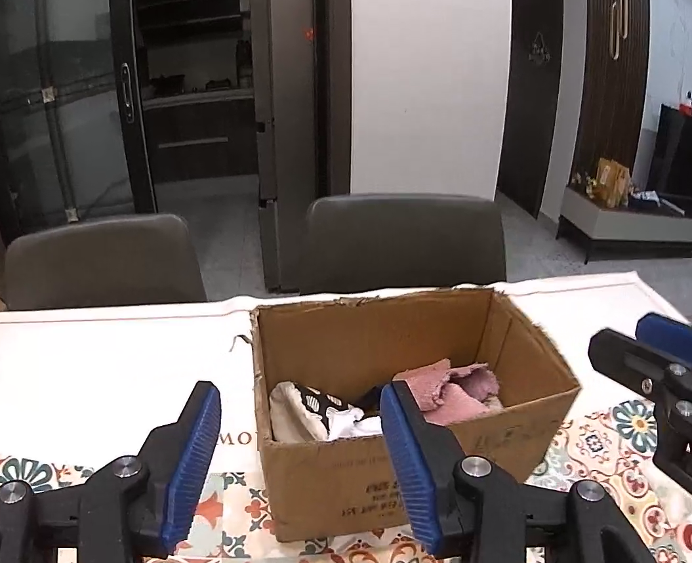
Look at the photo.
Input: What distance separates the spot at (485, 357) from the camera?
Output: 39.5 centimeters
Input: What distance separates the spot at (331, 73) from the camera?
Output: 117.7 centimeters
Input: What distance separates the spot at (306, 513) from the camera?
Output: 25.8 centimeters
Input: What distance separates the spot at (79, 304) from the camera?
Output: 57.1 centimeters
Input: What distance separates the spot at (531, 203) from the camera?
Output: 292.1 centimeters
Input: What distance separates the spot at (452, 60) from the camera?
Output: 120.5 centimeters
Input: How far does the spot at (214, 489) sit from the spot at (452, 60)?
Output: 138.6 centimeters
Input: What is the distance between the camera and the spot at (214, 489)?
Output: 33.1 centimeters
